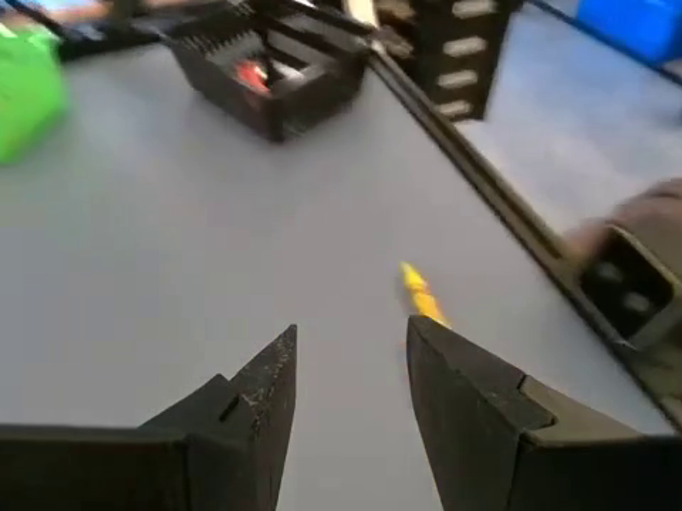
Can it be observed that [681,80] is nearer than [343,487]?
No

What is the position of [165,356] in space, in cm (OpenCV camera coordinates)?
(-8.9, 5.1, 22.5)

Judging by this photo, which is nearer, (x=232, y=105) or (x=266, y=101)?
(x=266, y=101)

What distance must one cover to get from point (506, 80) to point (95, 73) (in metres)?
1.783

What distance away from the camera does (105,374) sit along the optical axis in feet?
0.716

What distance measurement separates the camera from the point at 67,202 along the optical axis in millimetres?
303

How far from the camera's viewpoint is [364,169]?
0.321 meters

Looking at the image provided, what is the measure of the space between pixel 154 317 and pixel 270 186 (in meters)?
0.119

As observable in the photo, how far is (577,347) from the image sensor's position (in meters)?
0.231

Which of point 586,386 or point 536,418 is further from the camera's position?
point 586,386

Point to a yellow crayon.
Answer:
(422,295)

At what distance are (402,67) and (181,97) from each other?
0.302m

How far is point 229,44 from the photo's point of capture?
1.327ft

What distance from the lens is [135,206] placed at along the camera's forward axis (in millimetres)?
299

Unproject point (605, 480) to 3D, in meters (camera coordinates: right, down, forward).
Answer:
(0.025, 0.021, 0.045)

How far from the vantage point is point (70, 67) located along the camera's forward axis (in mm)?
430

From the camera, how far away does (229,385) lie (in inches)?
2.76

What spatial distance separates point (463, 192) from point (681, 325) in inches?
5.64
